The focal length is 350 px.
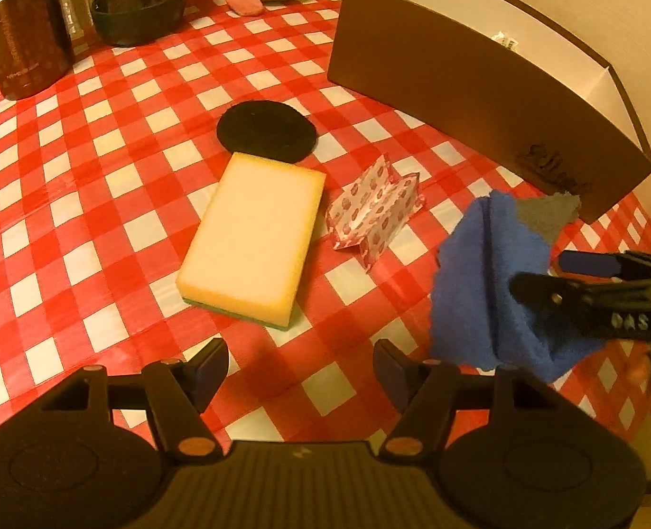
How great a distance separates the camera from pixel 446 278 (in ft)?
0.82

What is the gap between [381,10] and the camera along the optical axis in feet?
0.80

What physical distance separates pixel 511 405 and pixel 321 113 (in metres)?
0.30

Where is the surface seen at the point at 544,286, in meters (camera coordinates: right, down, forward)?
(0.137, 0.014, 0.190)

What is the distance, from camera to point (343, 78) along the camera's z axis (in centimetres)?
32.4

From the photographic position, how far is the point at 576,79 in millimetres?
375

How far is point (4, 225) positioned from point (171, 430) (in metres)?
0.29

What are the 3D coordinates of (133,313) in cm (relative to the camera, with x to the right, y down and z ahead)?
(-12.6, 3.3, 20.7)

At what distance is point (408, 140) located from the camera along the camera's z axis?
31.6 centimetres

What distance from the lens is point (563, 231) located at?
0.31 m

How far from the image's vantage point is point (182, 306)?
217 millimetres

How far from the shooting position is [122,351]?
0.20 metres

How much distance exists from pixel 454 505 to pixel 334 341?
18.2cm

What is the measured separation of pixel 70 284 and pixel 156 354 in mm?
86

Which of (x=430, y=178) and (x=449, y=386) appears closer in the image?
(x=449, y=386)

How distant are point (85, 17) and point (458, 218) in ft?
1.77

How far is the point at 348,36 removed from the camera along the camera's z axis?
0.28 meters

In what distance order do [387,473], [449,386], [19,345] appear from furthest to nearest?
[19,345], [449,386], [387,473]

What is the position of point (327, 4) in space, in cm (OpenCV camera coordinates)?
(1.0, -38.5, 42.0)

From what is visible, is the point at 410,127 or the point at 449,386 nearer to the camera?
the point at 449,386

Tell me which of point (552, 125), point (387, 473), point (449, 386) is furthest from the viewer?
point (552, 125)

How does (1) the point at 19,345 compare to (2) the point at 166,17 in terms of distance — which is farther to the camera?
(2) the point at 166,17

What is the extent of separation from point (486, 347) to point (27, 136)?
457mm
